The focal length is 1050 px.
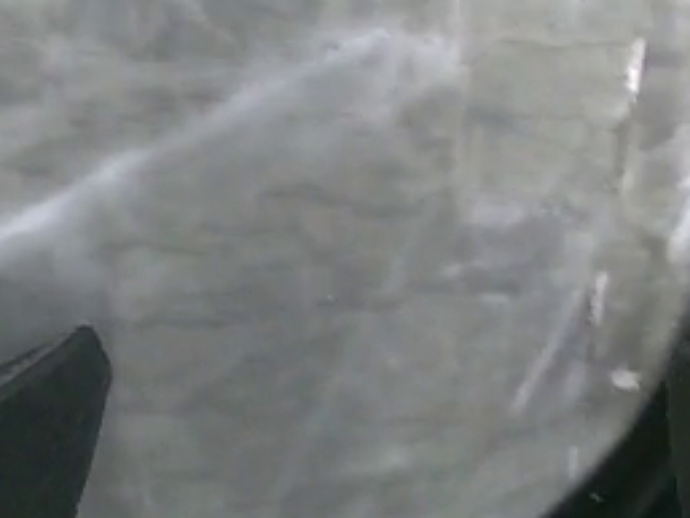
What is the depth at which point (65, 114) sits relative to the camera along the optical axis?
0.148m

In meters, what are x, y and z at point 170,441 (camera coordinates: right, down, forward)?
(-0.027, 0.028, 0.165)

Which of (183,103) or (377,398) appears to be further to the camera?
(377,398)

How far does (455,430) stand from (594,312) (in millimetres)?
33

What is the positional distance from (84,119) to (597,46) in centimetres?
8.4

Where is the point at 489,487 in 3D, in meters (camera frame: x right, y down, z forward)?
(0.026, 0.041, 0.187)

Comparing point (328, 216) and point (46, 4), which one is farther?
point (328, 216)

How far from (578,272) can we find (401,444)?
0.141ft

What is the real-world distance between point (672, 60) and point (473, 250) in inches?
1.93

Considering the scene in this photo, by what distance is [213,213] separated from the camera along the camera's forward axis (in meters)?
0.159

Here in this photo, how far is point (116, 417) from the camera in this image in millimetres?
161

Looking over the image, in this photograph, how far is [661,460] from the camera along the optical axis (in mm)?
192

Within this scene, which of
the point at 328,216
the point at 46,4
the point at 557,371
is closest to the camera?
the point at 46,4

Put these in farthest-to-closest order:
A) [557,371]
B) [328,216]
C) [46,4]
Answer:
[557,371] → [328,216] → [46,4]

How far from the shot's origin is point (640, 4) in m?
0.174

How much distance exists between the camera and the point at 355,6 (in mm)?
158

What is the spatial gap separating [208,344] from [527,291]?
0.183 ft

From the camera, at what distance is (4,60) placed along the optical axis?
14.4cm

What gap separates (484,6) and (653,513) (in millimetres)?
95

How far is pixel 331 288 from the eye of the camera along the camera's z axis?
6.61 inches

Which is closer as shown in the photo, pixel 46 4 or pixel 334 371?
pixel 46 4

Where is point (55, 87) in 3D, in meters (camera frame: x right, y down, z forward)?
(-0.040, -0.024, 0.147)

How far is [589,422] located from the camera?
19.2cm
